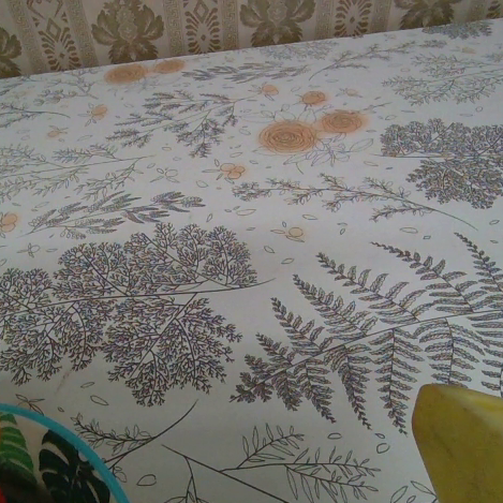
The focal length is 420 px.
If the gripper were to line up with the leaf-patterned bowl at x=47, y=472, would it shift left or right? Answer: left
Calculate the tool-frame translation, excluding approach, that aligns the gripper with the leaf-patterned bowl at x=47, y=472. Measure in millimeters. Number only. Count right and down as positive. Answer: -44, 35
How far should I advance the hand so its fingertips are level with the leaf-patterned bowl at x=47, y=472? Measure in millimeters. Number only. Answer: 11
